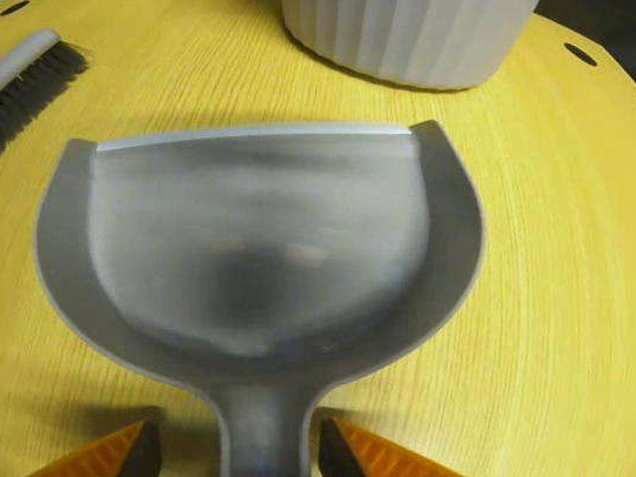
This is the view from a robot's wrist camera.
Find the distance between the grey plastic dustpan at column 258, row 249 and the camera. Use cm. 17.9 centimeters
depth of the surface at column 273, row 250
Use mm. 180 millimeters
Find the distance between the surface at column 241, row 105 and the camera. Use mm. 233 millimeters
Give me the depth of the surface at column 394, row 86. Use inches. 9.9 inches
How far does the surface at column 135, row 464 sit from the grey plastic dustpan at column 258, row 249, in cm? 12.1 centimeters
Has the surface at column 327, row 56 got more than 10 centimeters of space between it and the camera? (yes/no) Yes
